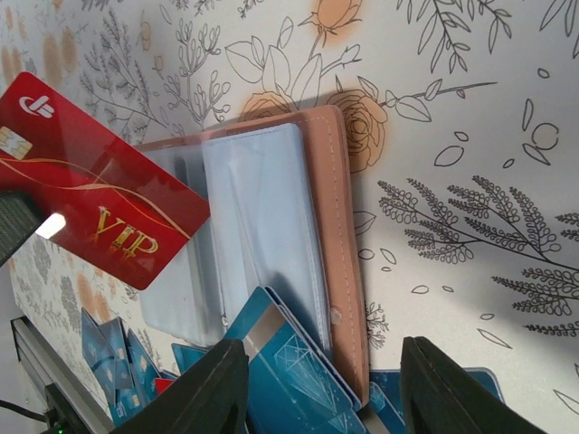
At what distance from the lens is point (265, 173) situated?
0.138 m

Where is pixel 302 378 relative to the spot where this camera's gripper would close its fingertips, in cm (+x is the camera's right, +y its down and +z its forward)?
(-0.5, 2.5, 4.8)

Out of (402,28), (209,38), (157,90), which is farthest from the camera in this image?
(157,90)

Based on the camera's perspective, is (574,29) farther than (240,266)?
No

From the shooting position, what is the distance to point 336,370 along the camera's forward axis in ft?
0.447

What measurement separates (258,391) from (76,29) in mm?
262

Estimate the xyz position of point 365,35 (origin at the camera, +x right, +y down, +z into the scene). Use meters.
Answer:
(0.023, -0.054, 0.114)

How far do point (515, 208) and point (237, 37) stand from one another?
0.121 metres

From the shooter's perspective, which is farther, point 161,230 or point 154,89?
point 154,89

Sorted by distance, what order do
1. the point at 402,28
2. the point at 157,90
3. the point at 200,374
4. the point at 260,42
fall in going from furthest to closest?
1. the point at 157,90
2. the point at 260,42
3. the point at 402,28
4. the point at 200,374

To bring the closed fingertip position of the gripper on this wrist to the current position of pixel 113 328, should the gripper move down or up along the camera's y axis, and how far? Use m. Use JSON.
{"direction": "down", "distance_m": 0.054}

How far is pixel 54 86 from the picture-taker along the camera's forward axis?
0.326 m

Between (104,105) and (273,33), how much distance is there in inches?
6.49

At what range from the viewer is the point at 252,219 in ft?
0.498

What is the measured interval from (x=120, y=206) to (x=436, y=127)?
128 mm

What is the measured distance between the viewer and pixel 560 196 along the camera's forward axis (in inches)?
3.30

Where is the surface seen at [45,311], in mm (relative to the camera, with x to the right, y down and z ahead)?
(-296, 116, 495)

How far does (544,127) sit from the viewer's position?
0.276ft

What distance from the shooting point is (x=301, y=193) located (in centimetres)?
12.9

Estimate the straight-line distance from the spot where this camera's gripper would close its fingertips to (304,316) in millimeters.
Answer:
46

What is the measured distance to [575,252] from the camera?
8.3cm

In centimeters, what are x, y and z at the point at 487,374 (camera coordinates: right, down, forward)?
(5.5, 4.4, 10.3)

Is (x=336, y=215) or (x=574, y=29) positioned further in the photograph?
(x=336, y=215)

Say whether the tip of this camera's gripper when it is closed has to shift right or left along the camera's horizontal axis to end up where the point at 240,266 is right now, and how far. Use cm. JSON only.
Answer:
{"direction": "left", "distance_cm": 3.0}

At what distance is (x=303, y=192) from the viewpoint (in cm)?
12.8

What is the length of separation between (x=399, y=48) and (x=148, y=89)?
15.2 cm

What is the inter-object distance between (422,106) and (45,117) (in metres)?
0.136
